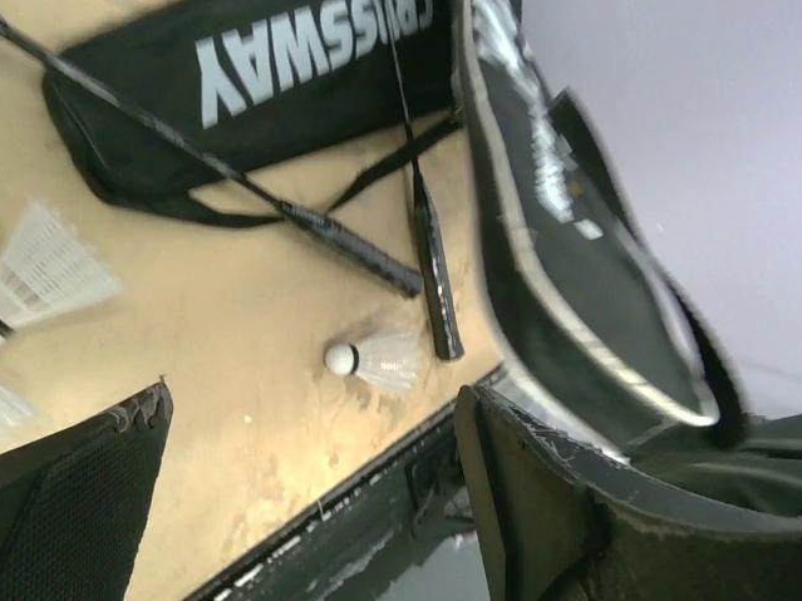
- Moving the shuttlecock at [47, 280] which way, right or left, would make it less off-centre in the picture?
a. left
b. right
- b.
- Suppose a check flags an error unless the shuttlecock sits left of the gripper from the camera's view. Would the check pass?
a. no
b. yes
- b.
